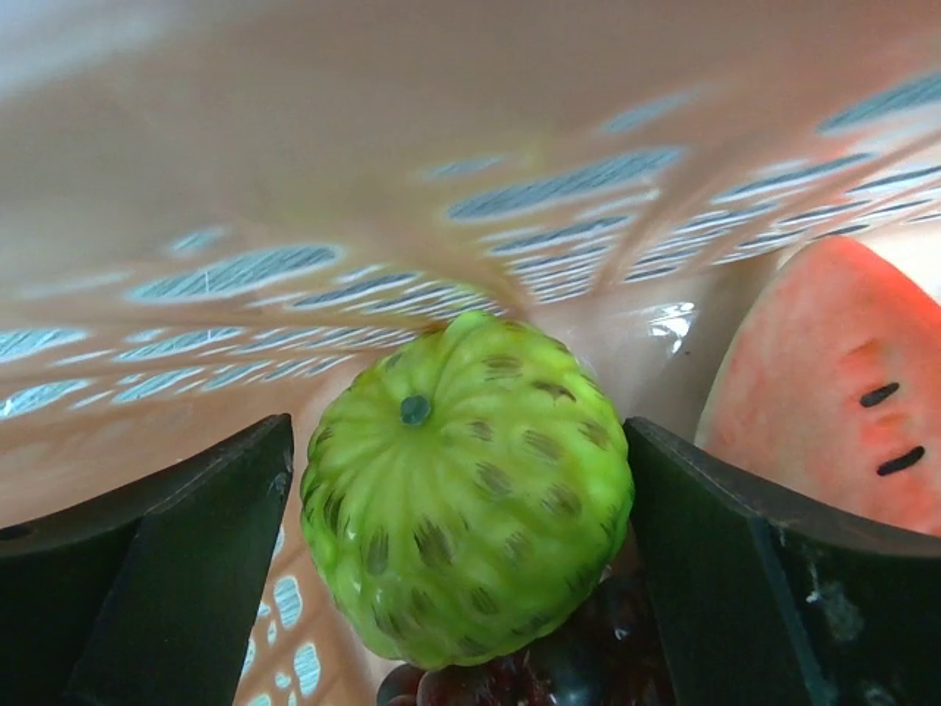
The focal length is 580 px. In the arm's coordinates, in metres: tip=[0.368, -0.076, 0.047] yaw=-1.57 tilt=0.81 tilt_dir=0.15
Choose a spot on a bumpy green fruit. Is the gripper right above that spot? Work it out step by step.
Bumpy green fruit: at (468, 486)
Going straight down, the gripper lands at: (454, 428)
Offset right in the picture ≈ 0.010 m
Offset up in the picture ≈ -0.003 m
Picture right, in the arm's axes = (cos(yaw), sin(yaw)) = (cos(-1.57), sin(-1.57)) = (0.001, -1.000)
Picture up, in the arm's axes = (-sin(yaw), cos(yaw)) = (1.000, 0.001)
Move = offset right × picture right + offset up × picture up = 0.010 × (0.001, -1.000) + (-0.003) × (1.000, 0.001) = (-0.003, -0.010) m
Goal = tip + move = (0.368, -0.076) + (-0.003, -0.010) = (0.365, -0.086) m
Length of the move = √((-0.003)² + (-0.010)²) = 0.010 m
Lined up (within 0.02 m)? 0.010 < 0.02, so yes
